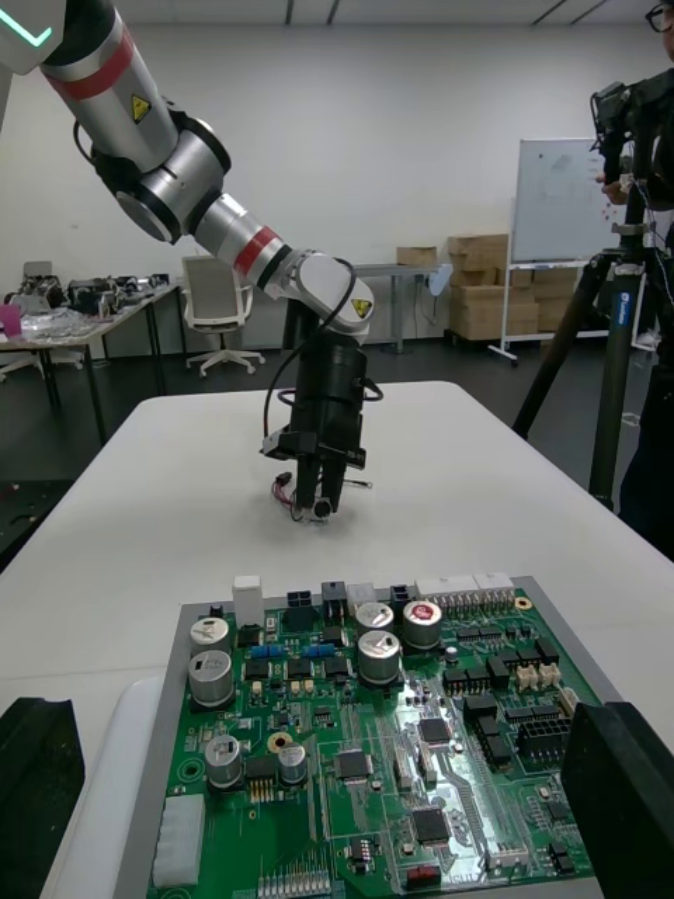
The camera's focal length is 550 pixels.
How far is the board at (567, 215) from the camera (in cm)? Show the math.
Actual span ≈ 86.8 cm
Endpoints: (567, 141), (567, 259)
Span in pixels = 259 − 141 = 118 px
Depth = focal length × actual span / span in pixels = 550 × 86.8 / 118 = 404.6 cm
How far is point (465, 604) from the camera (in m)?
0.278
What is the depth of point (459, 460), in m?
0.852
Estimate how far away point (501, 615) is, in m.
0.274
